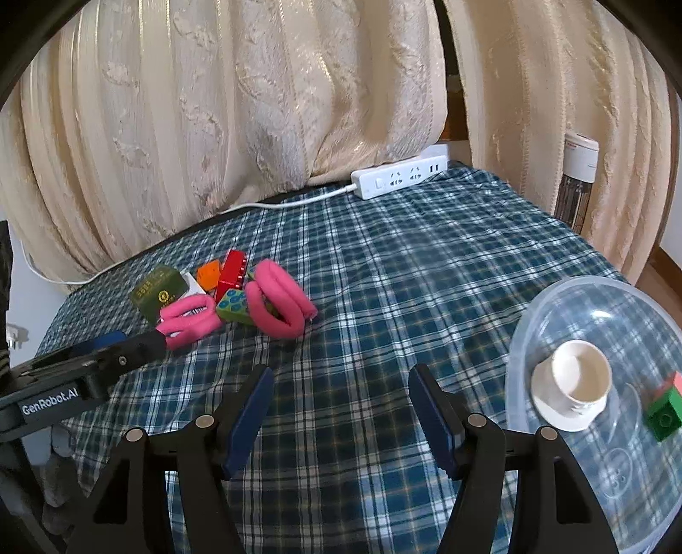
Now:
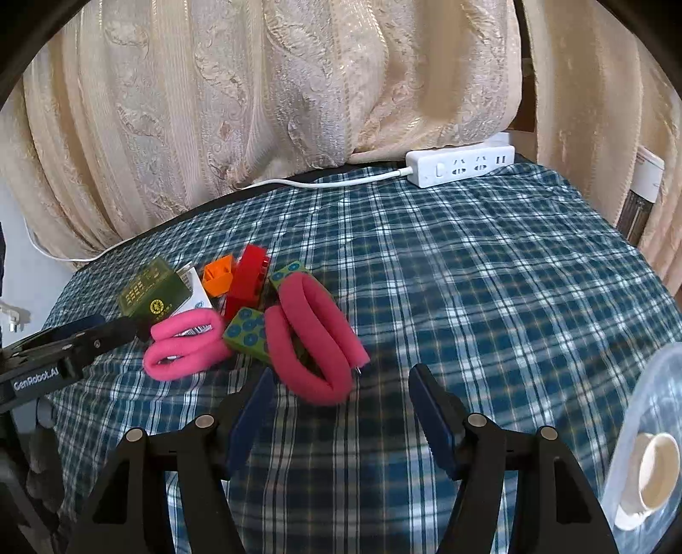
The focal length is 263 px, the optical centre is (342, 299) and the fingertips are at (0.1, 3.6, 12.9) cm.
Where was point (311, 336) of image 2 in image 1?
[277, 298]
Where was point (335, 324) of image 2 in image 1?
[292, 289]
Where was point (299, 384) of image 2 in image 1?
[270, 328]
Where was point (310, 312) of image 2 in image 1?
[276, 283]
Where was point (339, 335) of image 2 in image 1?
[295, 295]
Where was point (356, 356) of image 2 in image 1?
[307, 308]
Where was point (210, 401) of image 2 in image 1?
[206, 359]
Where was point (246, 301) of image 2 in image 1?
[231, 285]
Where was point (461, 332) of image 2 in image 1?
[383, 289]
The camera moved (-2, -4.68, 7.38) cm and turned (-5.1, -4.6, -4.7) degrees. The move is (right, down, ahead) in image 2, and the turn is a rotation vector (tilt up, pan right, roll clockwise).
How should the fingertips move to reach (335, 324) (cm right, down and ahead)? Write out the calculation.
In image 1: (292, 289)
Lens distortion: small
Corrected for the turn = (292, 289) rotated by (5.1, 4.6, 4.7) degrees = (315, 262)
Shift in y = 262 - 324 = -62 px
Pixels from centre = 262 - 299 = -37 px
Depth = (focal length * move down - pixels from centre * move ahead) / shift = (263 * (-4.68) - (-37) * 7.38) / (-62) = (-1230.84 - (-273.06)) / (-62) = -957.78 / (-62) = 15.4 cm
Right of the camera = (x - centre x) * depth / focal length = (335 - 342) * 15.4 / 263 = -0.4 cm
Down from the camera = (y - centre y) * depth / focal length = (324 - 299) * 15.4 / 263 = 1.5 cm
Offset = (right, down, depth) - fingertips = (-0.4, 1.5, 15.4) - (0.1, 3.6, 12.9) = (-0.5, -2.1, 2.5) cm
Between the fingers? no
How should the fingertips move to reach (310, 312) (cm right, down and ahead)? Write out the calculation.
In image 1: (276, 283)
Lens distortion: small
Corrected for the turn = (276, 283) rotated by (5.1, 4.6, 4.7) degrees = (300, 255)
Shift in y = 255 - 312 = -57 px
Pixels from centre = 255 - 299 = -44 px
Depth = (focal length * move down - pixels from centre * move ahead) / shift = (263 * (-4.68) - (-44) * 7.38) / (-57) = (-1230.84 - (-324.72)) / (-57) = -906.12 / (-57) = 15.9 cm
Right of the camera = (x - centre x) * depth / focal length = (310 - 342) * 15.9 / 263 = -1.9 cm
Down from the camera = (y - centre y) * depth / focal length = (312 - 299) * 15.9 / 263 = 0.8 cm
Offset = (right, down, depth) - fingertips = (-1.9, 0.8, 15.9) - (0.1, 3.6, 12.9) = (-2.0, -2.8, 3.0) cm
Between the fingers? no
